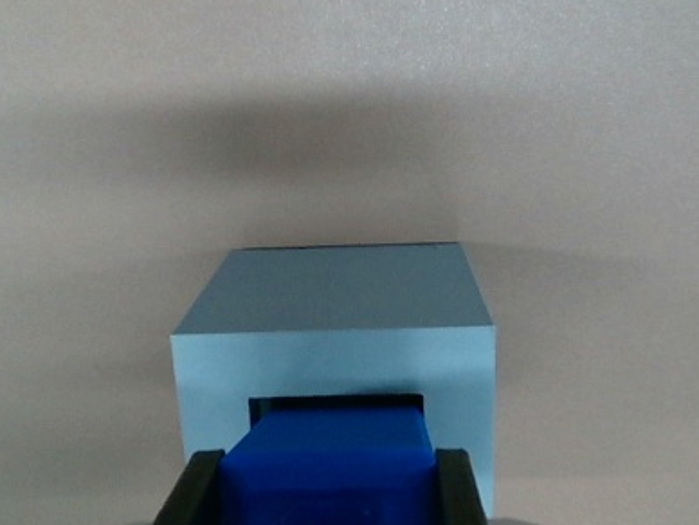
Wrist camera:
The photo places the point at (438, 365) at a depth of 19.4cm.
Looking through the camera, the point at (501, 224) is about 26.5cm away.
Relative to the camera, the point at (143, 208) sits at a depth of 27.0cm.
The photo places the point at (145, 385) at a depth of 29.0cm.
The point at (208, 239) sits 27.2cm from the camera.
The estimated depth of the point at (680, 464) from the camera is 28.9cm.
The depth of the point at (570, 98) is 25.1cm.
